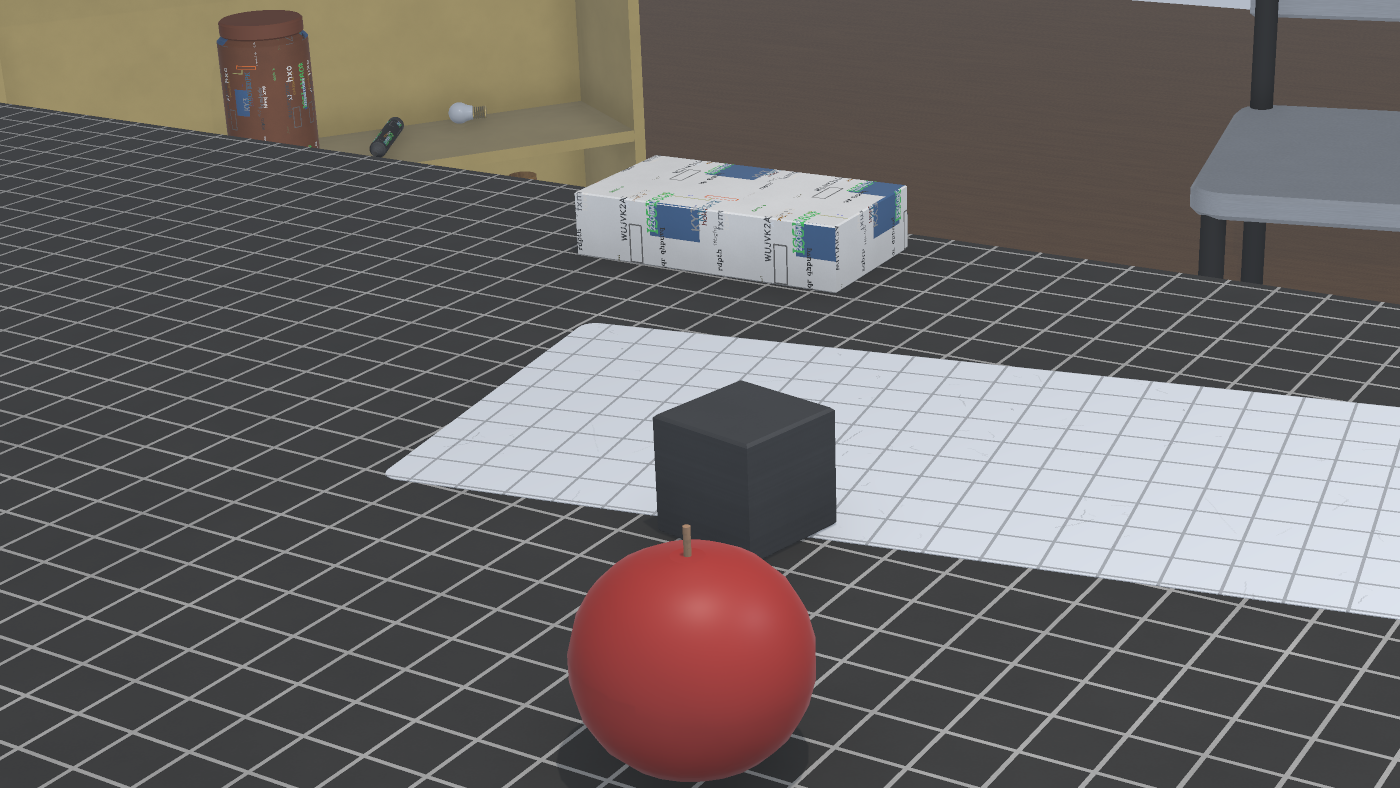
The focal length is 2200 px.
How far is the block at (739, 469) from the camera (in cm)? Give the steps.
True size ≈ 7.1 cm
Edges: (655, 471), (835, 467)
Apparent size = √((835 - 655)² + (471 - 467)²) = 180 px
Depth = focal length × true size / apparent size = 2200 × 7.1 / 180 = 86.8 cm
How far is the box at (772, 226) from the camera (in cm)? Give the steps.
True size ≈ 18.5 cm
Edges: (575, 203), (906, 243)
Apparent size = √((906 - 575)² + (243 - 203)²) = 333 px
Depth = focal length × true size / apparent size = 2200 × 18.5 / 333 = 122.2 cm
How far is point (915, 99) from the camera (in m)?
4.77
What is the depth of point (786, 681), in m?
0.68
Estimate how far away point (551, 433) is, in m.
0.99
